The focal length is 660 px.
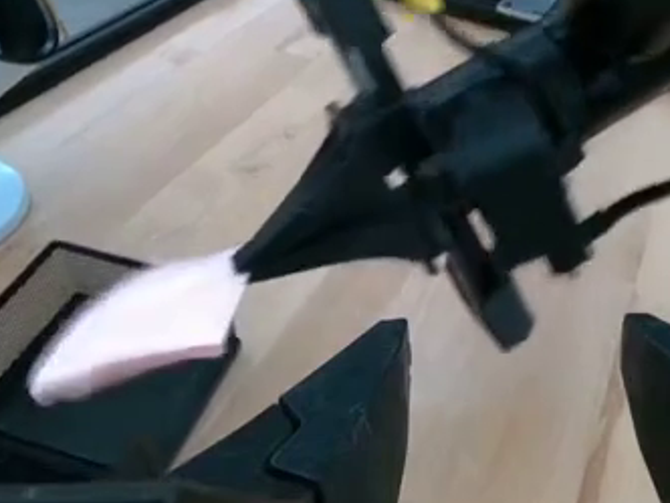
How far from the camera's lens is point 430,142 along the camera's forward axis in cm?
24.5

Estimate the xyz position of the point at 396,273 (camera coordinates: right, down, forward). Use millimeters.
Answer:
(42, 14, 429)

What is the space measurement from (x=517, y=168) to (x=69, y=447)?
0.265 meters

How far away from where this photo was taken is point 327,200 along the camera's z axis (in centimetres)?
26.4

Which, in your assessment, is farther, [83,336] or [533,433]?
[533,433]

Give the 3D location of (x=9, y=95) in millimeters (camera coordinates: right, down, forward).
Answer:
(-251, -123, 557)

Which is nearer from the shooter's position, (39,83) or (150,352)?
(150,352)

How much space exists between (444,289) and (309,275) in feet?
0.286

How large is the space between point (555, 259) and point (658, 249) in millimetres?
268

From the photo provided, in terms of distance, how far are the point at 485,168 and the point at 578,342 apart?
0.714ft

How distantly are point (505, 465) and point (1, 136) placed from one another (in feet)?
1.448

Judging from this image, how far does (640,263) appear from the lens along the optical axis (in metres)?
0.429

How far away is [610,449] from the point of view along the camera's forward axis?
0.336 m

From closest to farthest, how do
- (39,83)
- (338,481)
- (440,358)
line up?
(338,481), (440,358), (39,83)

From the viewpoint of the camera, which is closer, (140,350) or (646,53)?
(646,53)

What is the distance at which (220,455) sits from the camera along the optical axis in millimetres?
66

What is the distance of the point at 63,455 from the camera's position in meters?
0.308

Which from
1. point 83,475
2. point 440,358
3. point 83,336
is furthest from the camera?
point 440,358

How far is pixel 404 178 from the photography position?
0.265 metres

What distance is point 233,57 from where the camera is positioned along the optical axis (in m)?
0.621

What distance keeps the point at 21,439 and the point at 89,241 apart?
171 millimetres

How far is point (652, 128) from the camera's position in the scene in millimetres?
543

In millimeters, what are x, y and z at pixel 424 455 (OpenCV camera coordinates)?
(48, 106, 340)
